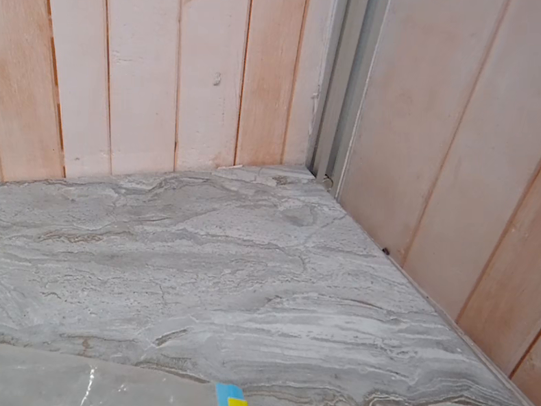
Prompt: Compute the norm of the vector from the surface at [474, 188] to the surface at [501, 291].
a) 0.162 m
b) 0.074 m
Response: b) 0.074 m

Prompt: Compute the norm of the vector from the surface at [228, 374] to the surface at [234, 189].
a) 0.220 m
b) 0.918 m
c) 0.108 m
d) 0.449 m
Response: a) 0.220 m

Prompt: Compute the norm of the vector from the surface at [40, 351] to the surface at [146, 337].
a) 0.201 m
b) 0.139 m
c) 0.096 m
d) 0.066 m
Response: d) 0.066 m

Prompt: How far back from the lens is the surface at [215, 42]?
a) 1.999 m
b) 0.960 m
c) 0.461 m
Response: c) 0.461 m

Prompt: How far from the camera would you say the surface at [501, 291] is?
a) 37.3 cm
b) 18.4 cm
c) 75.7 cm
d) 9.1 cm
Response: a) 37.3 cm

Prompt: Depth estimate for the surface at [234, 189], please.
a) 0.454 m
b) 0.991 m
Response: a) 0.454 m

